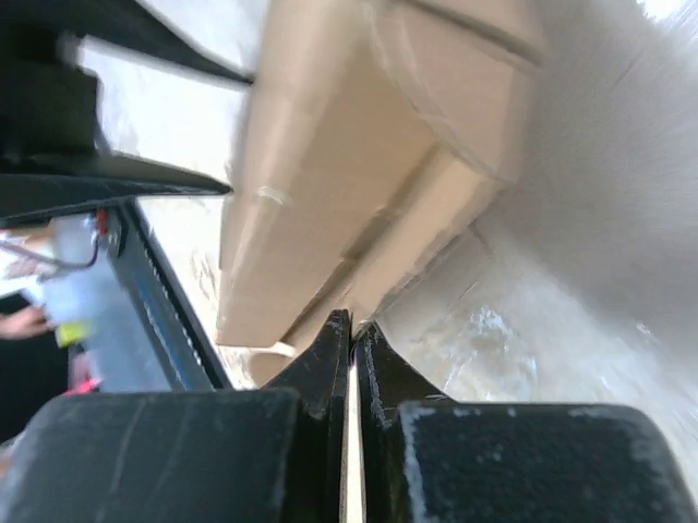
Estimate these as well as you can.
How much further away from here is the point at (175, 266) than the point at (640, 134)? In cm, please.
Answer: It's 32.9 cm deeper.
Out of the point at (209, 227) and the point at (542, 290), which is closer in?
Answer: The point at (542, 290) is closer to the camera.
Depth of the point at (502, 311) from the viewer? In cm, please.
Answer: 19.2 cm from the camera.
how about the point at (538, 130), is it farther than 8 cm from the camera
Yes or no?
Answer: yes
